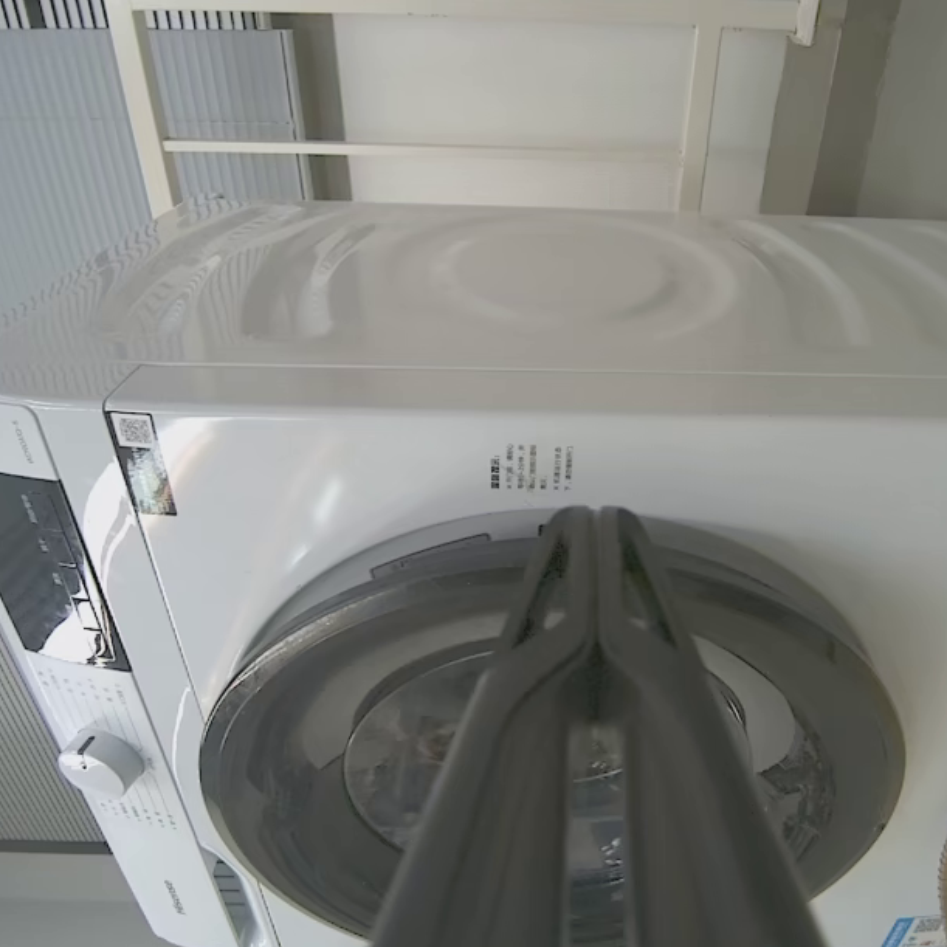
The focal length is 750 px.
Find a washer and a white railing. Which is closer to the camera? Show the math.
Washer: pixel (259, 442), depth ≈ 38.3 cm
White railing: pixel (707, 13), depth ≈ 98.2 cm
Compare the depths: 38.3 < 98.2
Closer to the camera: washer
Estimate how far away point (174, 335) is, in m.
0.442
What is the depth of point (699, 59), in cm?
100.2
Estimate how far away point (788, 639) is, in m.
0.393
